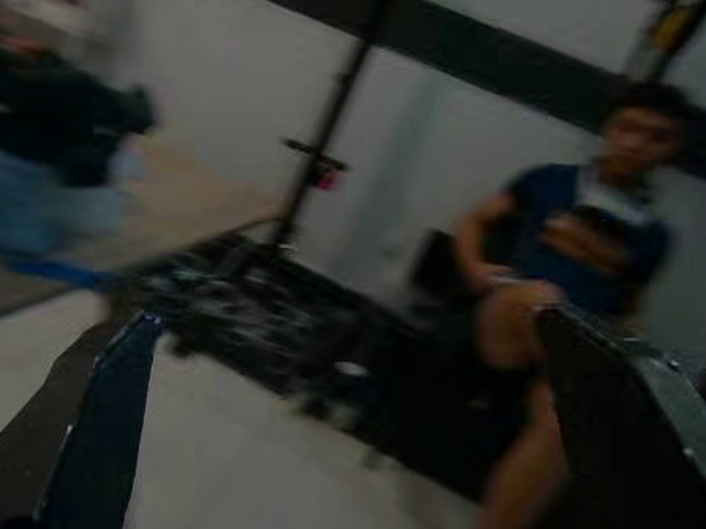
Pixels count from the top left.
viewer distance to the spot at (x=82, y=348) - 0.089 metres
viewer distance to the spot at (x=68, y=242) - 0.454 metres
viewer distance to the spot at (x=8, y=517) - 0.062 metres
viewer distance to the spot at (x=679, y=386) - 0.084 metres
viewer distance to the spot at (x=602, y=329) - 0.100 metres
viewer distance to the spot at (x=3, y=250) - 0.403 metres
